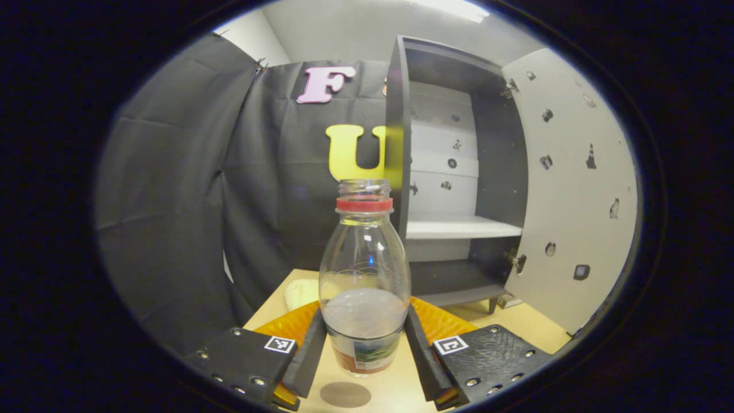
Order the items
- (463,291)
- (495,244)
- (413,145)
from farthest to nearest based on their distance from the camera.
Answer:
(413,145) → (495,244) → (463,291)

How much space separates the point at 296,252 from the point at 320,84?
1.027 m

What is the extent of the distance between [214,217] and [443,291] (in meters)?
0.976

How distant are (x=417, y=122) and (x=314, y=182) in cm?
51.7

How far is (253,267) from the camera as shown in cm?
73.4

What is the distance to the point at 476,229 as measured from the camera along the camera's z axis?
39.6 cm

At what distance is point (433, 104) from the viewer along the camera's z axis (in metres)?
0.614

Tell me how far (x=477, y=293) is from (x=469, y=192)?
44.4 cm

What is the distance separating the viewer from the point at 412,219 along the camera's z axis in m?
0.515

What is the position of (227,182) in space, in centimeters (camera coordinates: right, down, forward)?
(-68.0, -14.3, 69.1)

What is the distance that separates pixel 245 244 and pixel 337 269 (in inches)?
33.73

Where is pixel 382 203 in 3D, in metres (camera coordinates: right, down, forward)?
(0.008, -0.003, 0.094)

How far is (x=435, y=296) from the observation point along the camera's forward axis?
1.370 ft

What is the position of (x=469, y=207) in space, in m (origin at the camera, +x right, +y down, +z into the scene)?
(0.415, -0.005, 0.659)

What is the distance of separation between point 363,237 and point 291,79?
1.148 metres

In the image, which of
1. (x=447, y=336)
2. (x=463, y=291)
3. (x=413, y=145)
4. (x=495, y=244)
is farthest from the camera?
(x=413, y=145)

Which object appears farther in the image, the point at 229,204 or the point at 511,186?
the point at 229,204

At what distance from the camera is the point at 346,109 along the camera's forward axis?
794 millimetres

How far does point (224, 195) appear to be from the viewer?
2.251 ft

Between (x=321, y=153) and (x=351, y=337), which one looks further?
(x=321, y=153)

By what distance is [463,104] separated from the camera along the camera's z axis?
61.0cm

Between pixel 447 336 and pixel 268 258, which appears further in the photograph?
pixel 268 258

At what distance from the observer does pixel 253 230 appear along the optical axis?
2.416 feet
